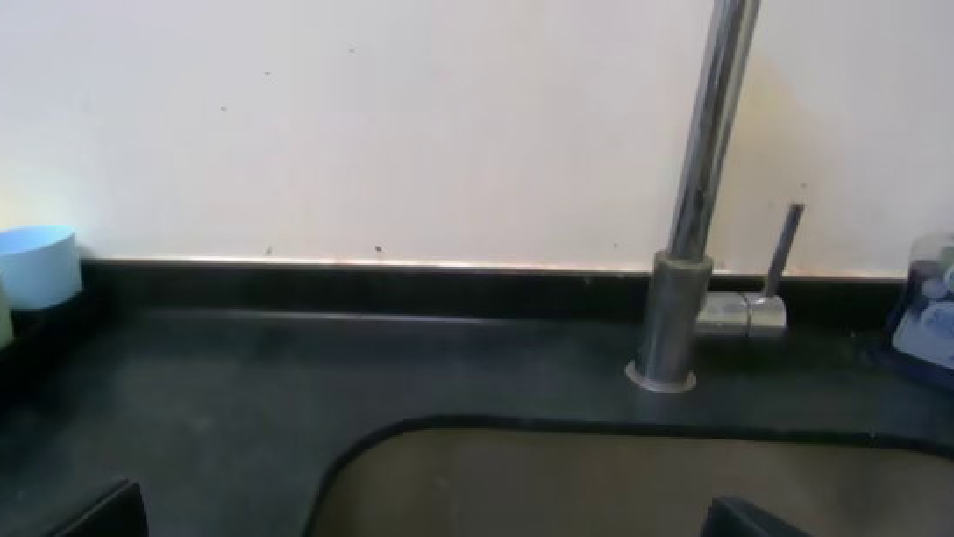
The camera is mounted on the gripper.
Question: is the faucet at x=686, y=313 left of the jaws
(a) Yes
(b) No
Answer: (b) No

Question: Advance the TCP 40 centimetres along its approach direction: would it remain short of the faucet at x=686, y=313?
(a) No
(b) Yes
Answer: (a) No

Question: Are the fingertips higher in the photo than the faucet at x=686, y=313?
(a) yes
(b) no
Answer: (b) no

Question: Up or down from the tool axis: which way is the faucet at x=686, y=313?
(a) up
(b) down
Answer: (b) down

